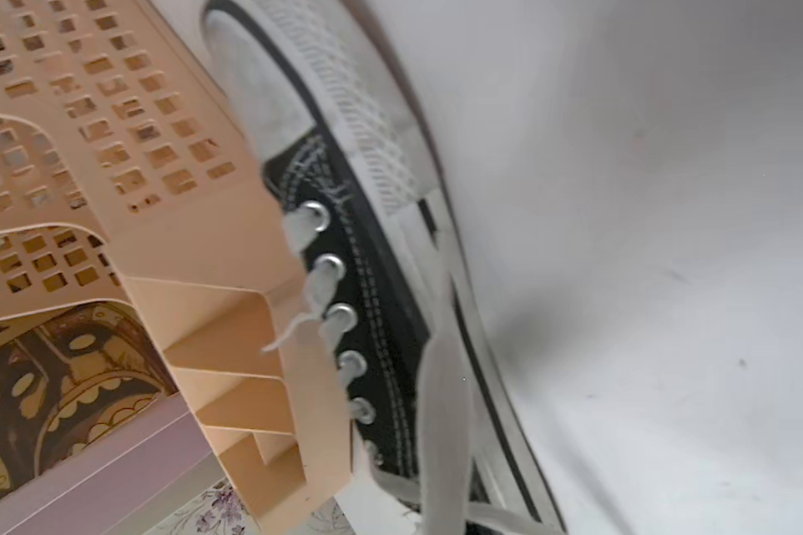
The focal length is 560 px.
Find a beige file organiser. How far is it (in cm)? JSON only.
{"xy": [17, 37], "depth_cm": 32.5}
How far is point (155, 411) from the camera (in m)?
0.413
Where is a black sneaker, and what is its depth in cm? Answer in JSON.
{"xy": [334, 134], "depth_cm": 16.4}
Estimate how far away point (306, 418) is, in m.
0.375
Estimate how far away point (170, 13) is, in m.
0.331
